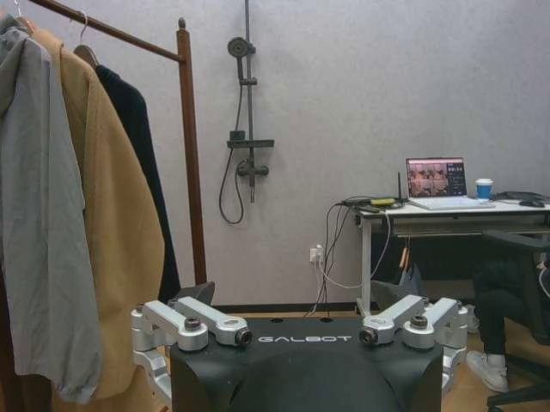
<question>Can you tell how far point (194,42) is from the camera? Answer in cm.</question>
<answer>163.8</answer>
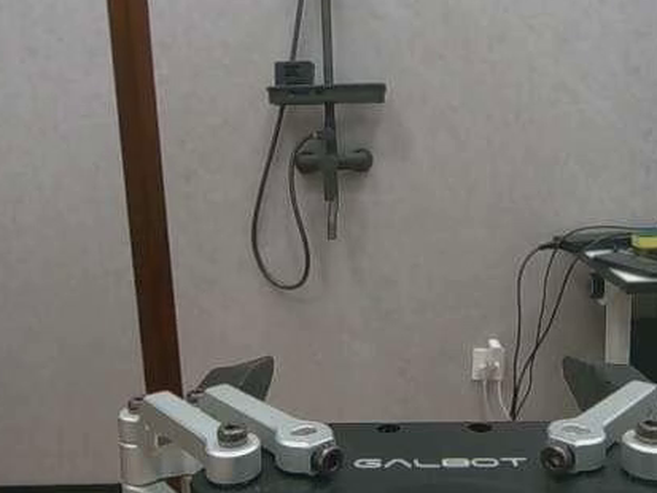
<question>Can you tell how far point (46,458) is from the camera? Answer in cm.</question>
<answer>150.2</answer>
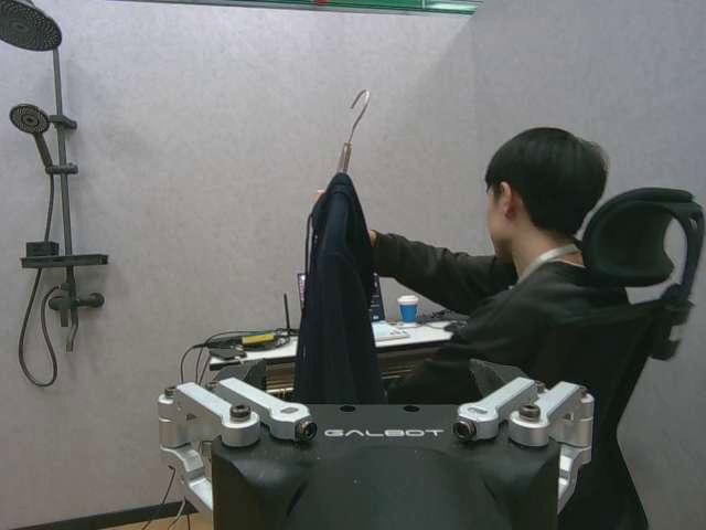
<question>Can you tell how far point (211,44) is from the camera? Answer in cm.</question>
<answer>150.5</answer>
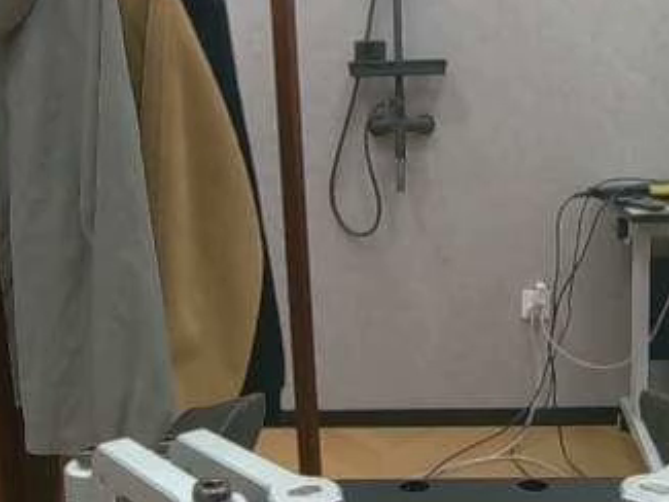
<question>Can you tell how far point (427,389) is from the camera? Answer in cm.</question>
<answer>206.8</answer>
